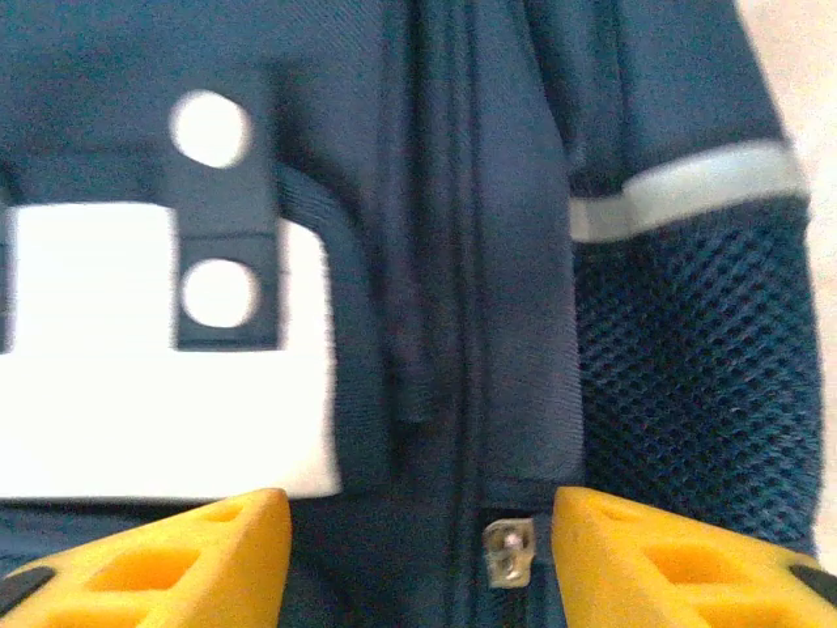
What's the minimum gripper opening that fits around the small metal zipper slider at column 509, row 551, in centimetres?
about 1.0 cm

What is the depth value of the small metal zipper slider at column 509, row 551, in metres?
about 0.102 m

